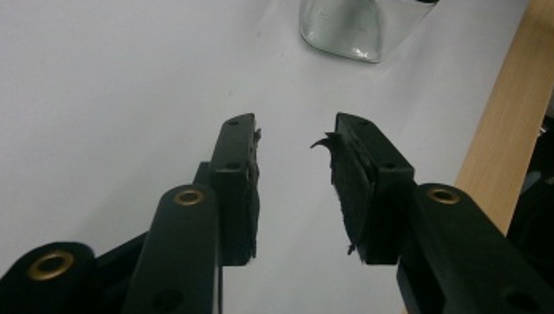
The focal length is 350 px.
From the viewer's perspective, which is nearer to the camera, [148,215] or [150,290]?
[150,290]

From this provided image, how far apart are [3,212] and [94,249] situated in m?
0.048

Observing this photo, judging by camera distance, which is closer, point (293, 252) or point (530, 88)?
point (293, 252)

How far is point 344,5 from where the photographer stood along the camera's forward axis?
0.235m

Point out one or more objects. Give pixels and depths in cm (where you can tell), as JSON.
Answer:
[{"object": "white sheet", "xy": [78, 69], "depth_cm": 20.5}, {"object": "black-rimmed glass jar", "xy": [374, 5]}]

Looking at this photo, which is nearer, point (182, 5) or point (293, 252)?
point (293, 252)

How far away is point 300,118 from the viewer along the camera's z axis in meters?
0.236

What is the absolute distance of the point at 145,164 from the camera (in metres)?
0.197

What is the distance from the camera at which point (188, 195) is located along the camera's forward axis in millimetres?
78

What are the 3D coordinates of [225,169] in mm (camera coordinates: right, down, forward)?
(-12, 3, 82)

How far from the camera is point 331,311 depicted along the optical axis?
19.6cm

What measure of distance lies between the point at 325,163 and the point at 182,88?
0.105 metres

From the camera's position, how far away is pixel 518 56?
0.327 metres

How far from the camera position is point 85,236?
17.5cm

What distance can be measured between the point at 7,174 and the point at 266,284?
14.8 cm

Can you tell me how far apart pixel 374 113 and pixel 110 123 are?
178mm

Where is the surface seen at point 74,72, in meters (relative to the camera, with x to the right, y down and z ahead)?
(-0.123, -0.051, 0.204)

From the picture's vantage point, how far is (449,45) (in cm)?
30.5
